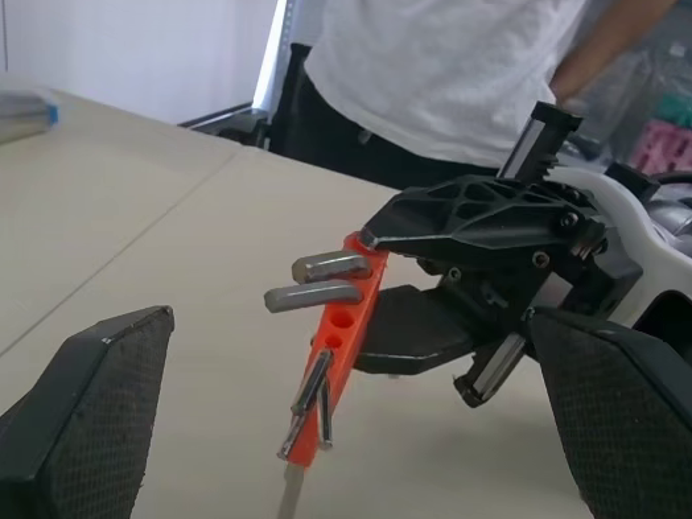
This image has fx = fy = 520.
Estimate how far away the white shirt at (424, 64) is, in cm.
78.8
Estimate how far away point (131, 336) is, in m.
0.082
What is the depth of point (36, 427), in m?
0.061
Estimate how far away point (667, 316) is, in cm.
15.9
